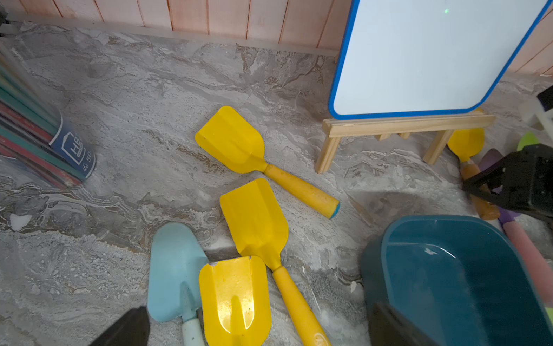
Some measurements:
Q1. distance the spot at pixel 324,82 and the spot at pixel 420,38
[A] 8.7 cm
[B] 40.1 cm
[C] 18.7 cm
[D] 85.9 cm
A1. C

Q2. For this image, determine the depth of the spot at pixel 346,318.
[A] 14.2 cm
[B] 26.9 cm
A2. B

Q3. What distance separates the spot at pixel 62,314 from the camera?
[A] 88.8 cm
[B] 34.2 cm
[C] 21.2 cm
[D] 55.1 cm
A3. C

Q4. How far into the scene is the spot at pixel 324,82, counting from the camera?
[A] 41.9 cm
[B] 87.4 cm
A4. A

